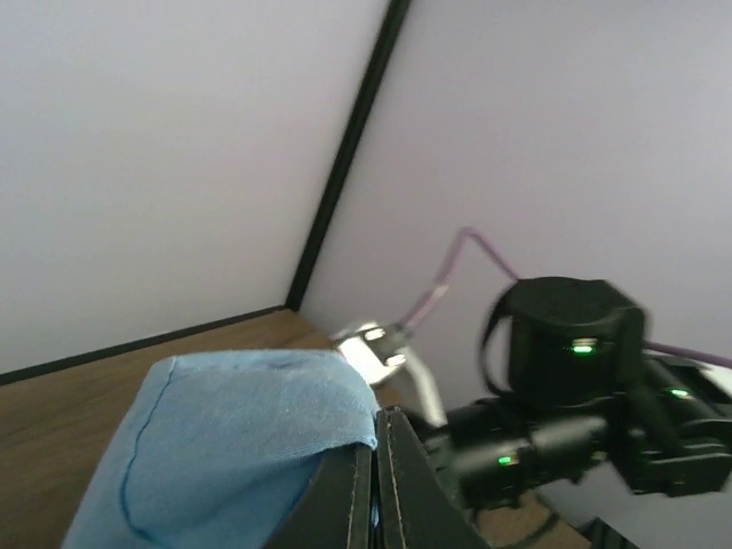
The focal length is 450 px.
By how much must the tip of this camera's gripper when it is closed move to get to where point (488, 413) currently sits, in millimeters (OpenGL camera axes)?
(70, -46, -173)

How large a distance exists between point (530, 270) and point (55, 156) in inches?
27.70

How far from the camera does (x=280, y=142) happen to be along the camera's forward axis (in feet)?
2.594

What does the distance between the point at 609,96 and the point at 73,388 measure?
2.882 ft

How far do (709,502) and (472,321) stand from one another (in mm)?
444

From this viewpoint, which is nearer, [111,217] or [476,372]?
[111,217]

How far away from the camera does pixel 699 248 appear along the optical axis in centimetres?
63.4

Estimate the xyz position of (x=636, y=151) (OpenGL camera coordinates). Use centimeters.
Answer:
(39.6, 18.9, -66.0)

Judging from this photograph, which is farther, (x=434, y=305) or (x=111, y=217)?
(x=434, y=305)

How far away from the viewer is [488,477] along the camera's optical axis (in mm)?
249

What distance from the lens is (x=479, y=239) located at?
807 mm

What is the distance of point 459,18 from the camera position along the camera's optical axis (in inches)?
30.73

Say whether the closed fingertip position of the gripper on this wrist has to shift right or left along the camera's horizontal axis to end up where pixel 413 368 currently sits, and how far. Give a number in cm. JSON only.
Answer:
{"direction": "right", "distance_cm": 2.4}

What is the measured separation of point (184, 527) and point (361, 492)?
5.3cm

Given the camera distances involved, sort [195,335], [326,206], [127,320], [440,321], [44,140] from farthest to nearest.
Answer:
[326,206]
[440,321]
[195,335]
[127,320]
[44,140]

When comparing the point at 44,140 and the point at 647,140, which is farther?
the point at 647,140

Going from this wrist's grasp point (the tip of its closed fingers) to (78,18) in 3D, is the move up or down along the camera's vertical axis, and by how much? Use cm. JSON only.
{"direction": "up", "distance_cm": 31.1}

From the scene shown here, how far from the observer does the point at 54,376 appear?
609mm

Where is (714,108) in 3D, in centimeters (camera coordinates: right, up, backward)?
(46.9, 23.3, -60.5)

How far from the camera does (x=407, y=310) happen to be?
912 mm

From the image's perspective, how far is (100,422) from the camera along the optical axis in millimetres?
572

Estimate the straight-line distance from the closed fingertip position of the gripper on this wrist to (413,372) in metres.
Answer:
0.169

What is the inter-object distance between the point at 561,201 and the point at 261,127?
0.507 meters

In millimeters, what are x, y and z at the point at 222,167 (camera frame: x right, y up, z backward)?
(-238, 178, -718)

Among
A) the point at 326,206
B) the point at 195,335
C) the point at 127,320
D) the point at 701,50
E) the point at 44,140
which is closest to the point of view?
the point at 44,140

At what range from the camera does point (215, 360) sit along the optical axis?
0.127 meters

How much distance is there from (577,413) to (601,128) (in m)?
0.573
